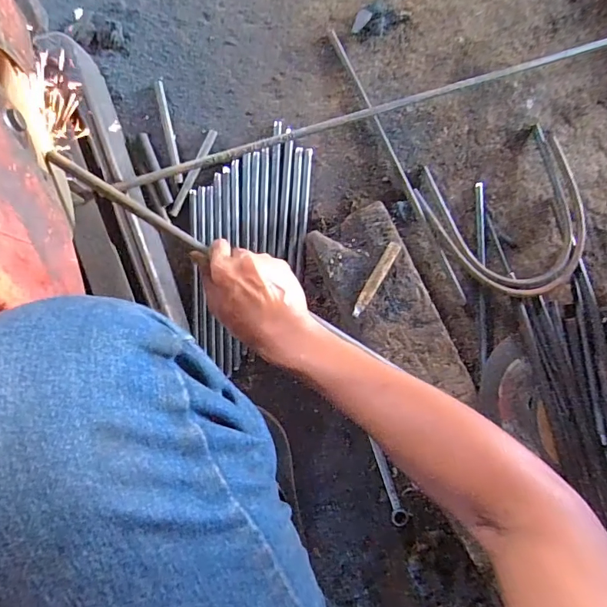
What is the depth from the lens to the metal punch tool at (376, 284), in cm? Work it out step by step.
Edge pixels: (397, 242), (354, 317)
Actual size across the view ≈ 12.1 cm
Apparent size = √((397 - 354)² + (317 - 242)²) = 86 px
Focal length ≈ 440 px
Depth = focal length · actual size / apparent size = 440 · 12.1 / 86 = 61.9 cm
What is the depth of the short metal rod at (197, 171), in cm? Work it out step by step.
Edge pixels: (214, 130), (172, 217)
Actual size across the view ≈ 14.2 cm
Apparent size = √((214 - 172)² + (217 - 130)²) = 97 px
Depth = focal length · actual size / apparent size = 440 · 14.2 / 97 = 64.4 cm
